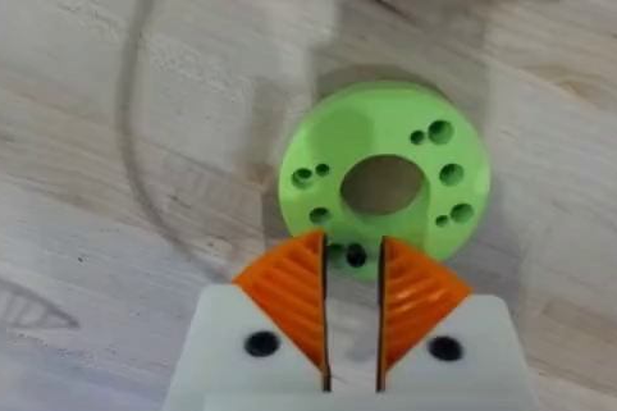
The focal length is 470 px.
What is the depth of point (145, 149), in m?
0.209
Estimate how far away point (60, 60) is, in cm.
19.1
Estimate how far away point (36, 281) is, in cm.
24.1
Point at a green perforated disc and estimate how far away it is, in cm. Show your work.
Position in the image: (380, 119)
Edges: (280, 202), (482, 150)
Apparent span = sqrt((482 - 280)**2 + (202 - 150)**2) = 209 px
Physical span ~ 8.6 cm
Depth = focal length * physical span / apparent span = 470 * 8.6 / 209 = 19.3 cm
